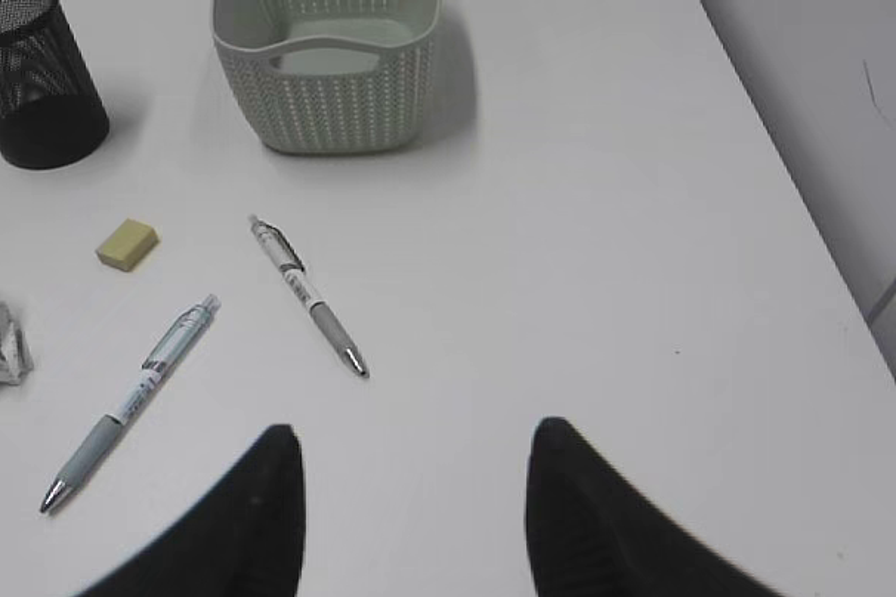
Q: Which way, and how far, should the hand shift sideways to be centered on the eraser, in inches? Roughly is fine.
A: left 7 in
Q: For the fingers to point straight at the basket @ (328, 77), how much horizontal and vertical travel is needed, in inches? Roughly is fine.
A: left 2 in, then up 1 in
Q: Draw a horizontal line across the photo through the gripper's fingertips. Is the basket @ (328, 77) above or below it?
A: above
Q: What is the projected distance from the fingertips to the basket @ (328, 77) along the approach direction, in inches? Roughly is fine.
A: around 15 in
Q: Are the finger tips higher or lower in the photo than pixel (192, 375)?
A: lower
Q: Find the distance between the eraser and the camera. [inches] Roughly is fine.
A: around 18 in
